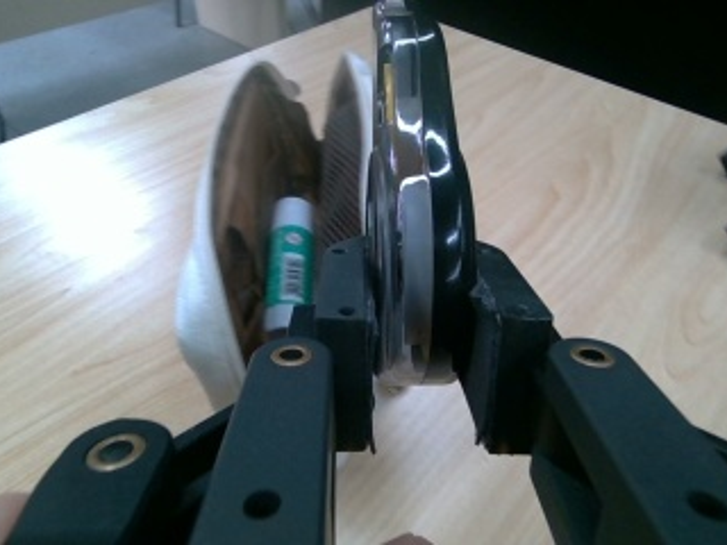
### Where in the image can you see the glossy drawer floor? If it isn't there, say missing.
missing

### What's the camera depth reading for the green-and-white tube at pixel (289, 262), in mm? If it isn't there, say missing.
262mm

